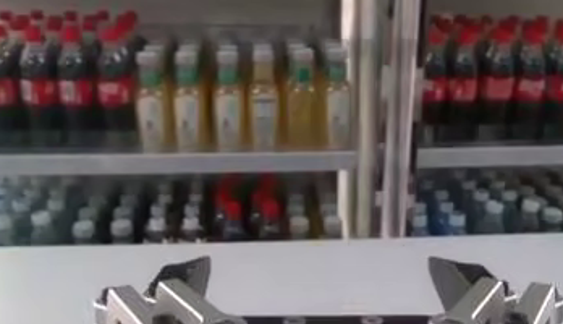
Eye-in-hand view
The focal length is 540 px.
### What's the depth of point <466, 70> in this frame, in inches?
The depth is 41.2 inches.

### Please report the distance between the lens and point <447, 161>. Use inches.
It's roughly 41.8 inches from the lens.

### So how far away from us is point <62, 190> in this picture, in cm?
Point <62, 190> sits about 118.4 centimeters away.

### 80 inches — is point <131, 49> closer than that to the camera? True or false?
true

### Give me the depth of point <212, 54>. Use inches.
Close to 41.3 inches.

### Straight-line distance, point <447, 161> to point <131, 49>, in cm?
It's about 65.5 centimeters.

